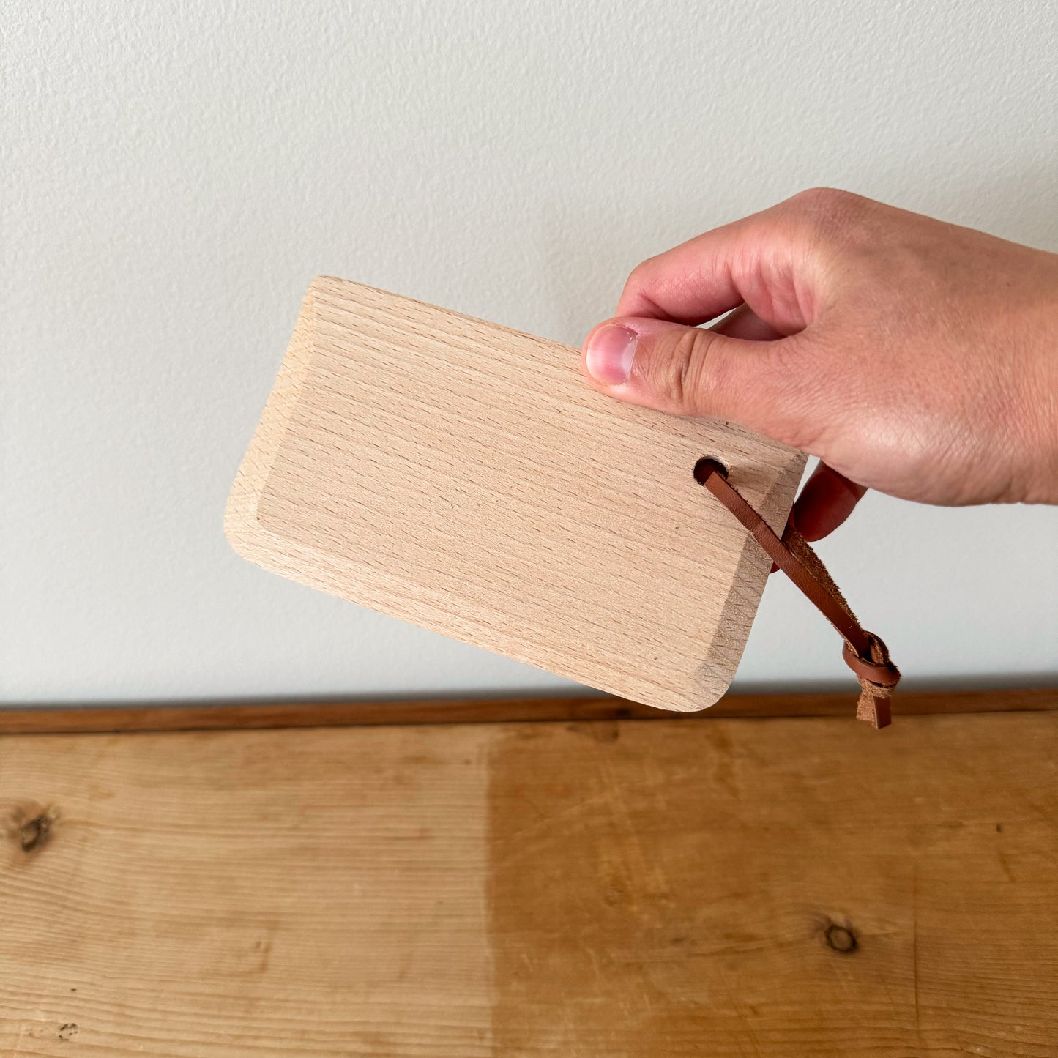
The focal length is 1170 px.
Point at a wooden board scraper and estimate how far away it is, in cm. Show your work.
Location: (504, 498)
Opposite edges: (268, 401), (758, 600)
Apparent span = √((758 - 268)² + (600 - 401)²) = 529 px
Real span ≈ 12.5 cm
Distance = focal length × real span / apparent span = 1170 × 12.5 / 529 = 27.6 cm
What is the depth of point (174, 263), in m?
0.313
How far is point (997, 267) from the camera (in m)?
0.267
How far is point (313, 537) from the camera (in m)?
0.274
